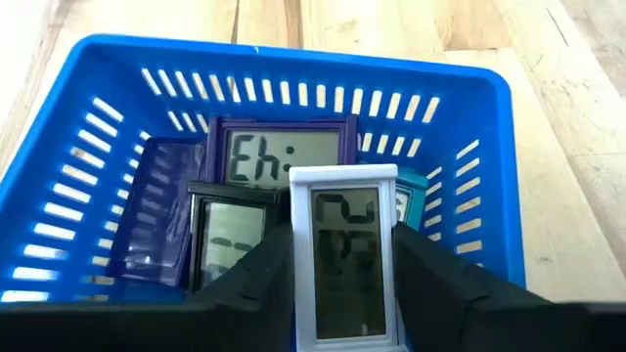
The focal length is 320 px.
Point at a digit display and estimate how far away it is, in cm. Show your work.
Position in the image: (344, 208)
Endpoints: (314, 264), (380, 262)
Apparent size = √((380 - 314)² + (264 - 262)²) = 66 px
Real size ≈ 2.1 cm
Depth = focal length · real size / apparent size = 320 · 2.1 / 66 = 10.2 cm
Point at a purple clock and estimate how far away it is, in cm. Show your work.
Position in the image: (257, 148)
Endpoints: (207, 153), (355, 151)
Apparent size = √((355 - 207)² + (153 - 151)²) = 148 px
Real size ≈ 5.3 cm
Depth = focal length · real size / apparent size = 320 · 5.3 / 148 = 11.5 cm
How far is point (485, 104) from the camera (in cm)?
10.7
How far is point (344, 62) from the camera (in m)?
0.105
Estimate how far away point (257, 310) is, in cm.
5.5
